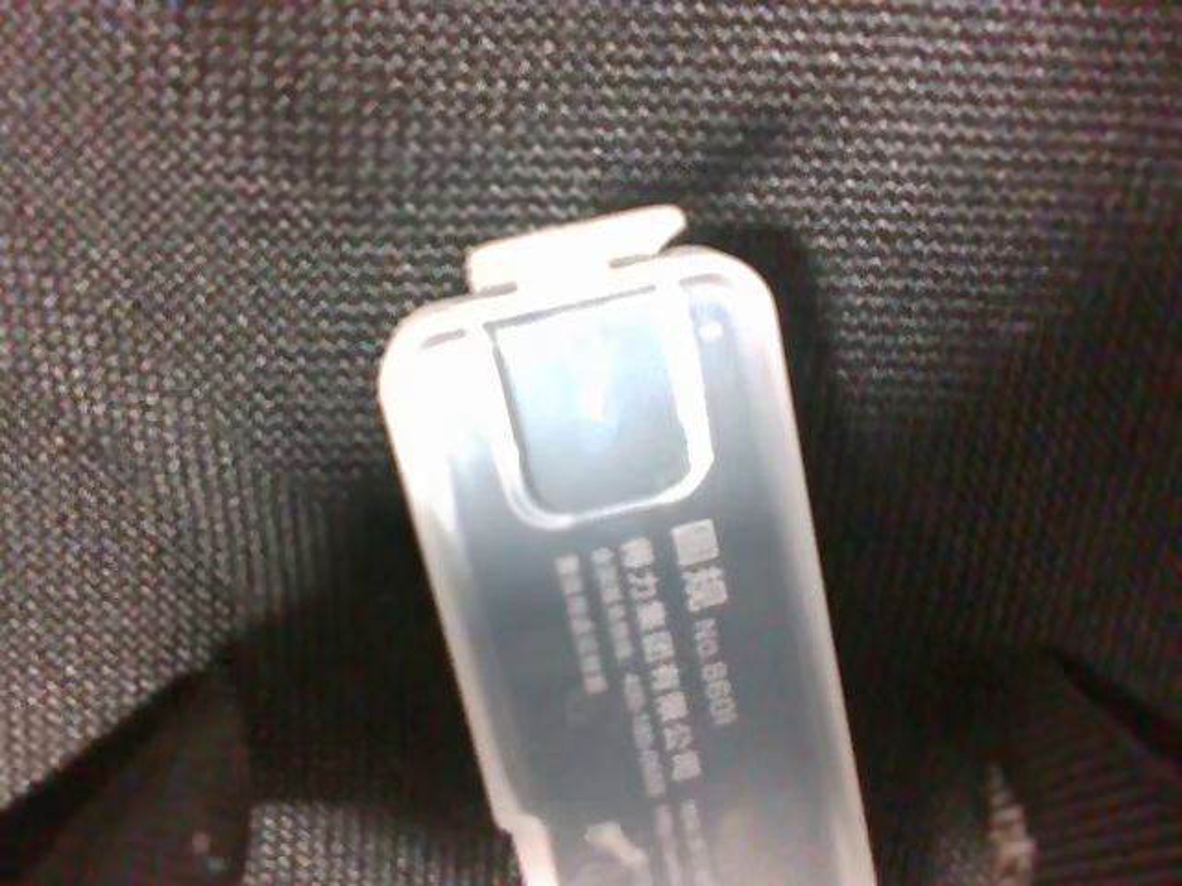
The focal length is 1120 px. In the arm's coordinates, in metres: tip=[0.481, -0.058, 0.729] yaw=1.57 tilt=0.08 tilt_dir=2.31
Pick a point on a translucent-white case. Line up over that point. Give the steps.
Translucent-white case: pixel (628, 611)
Where the gripper would land: (633, 722)
Gap right in the picture ~ -0.003 m
Gap up in the picture ~ 0.025 m
Picture right, in the arm's axes = (cos(yaw), sin(yaw)) = (cos(1.57), sin(1.57)) = (0.001, 1.000)
Picture up, in the arm's axes = (-sin(yaw), cos(yaw)) = (-1.000, 0.001)
Move = gap right * picture right + gap up * picture up = -0.003 * (0.001, 1.000) + 0.025 * (-1.000, 0.001) = (-0.025, -0.003) m
New position = tip + move = (0.481, -0.058) + (-0.025, -0.003) = (0.456, -0.061) m
Length of the move = sqrt((-0.025)**2 + (-0.003)**2) = 0.025 m
Lined up before moving (within 0.02 m)? 0.025 >= 0.02, so no
